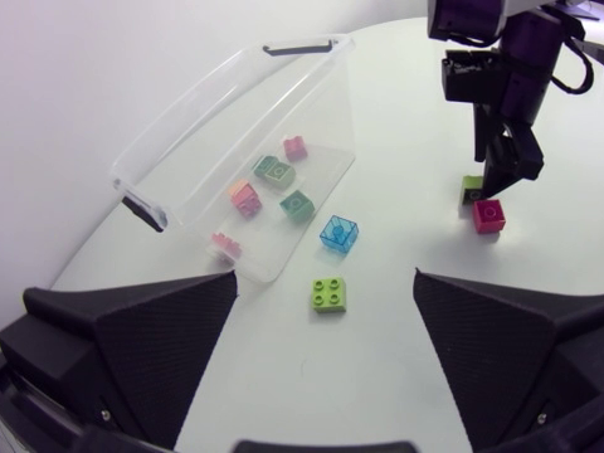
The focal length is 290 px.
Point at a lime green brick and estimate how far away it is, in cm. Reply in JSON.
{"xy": [329, 301], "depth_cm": 27.2}
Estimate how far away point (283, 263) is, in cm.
33.1
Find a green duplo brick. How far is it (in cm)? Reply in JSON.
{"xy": [298, 206], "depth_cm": 32.5}
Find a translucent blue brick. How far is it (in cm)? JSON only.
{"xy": [340, 233], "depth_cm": 31.6}
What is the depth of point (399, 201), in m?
0.347
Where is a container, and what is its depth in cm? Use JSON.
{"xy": [175, 178], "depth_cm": 33.0}
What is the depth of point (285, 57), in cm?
36.1
